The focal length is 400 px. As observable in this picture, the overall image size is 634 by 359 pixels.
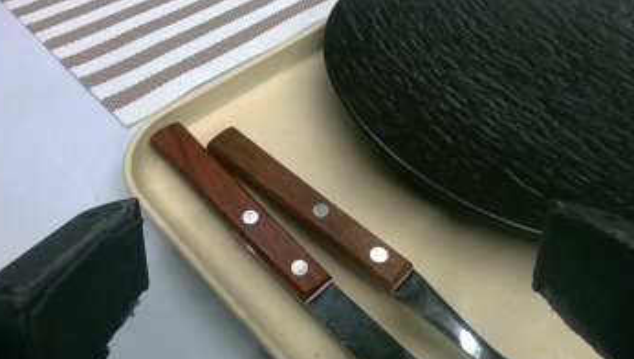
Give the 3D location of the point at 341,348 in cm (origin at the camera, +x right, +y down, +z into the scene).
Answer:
(0.8, 5.7, 13.2)

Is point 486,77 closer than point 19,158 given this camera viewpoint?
No

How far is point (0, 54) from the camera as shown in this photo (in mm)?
216

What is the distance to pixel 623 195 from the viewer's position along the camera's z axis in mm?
165

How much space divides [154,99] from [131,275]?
141mm

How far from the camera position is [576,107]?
0.198 m

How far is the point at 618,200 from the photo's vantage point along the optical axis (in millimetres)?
163

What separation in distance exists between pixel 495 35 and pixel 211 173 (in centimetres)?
17.8

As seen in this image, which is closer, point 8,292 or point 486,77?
point 8,292

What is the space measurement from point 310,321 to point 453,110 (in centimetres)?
11.8

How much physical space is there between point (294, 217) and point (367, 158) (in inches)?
2.00

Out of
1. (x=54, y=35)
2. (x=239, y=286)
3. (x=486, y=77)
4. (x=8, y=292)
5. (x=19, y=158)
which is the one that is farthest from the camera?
(x=54, y=35)

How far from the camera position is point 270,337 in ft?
0.407

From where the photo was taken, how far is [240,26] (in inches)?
9.59

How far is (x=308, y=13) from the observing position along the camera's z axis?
25.6 cm

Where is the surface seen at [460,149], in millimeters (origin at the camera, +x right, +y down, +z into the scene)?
(61, -13, 172)

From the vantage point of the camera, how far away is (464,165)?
16.3cm
